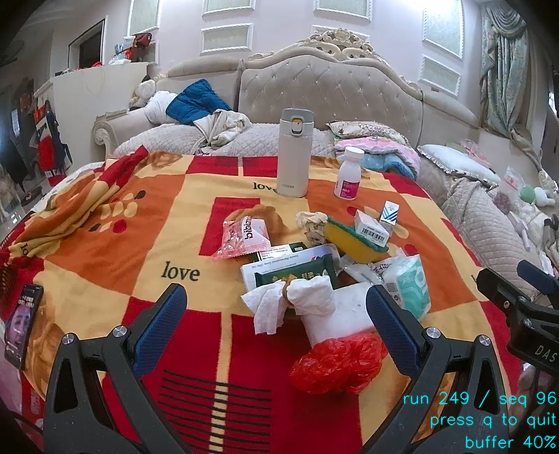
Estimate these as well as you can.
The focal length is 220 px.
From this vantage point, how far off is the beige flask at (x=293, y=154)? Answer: 37.2 centimeters
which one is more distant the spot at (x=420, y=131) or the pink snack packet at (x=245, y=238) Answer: the spot at (x=420, y=131)
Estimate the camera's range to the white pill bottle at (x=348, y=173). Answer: 40.6 centimeters
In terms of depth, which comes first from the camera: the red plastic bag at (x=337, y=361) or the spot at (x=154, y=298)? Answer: the red plastic bag at (x=337, y=361)
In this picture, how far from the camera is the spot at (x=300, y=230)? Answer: 34.3 centimeters
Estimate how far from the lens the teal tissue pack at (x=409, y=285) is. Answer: 20.0 centimeters
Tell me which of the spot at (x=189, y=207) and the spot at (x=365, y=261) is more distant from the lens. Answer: the spot at (x=189, y=207)
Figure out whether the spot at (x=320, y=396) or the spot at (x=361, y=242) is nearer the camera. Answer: the spot at (x=320, y=396)
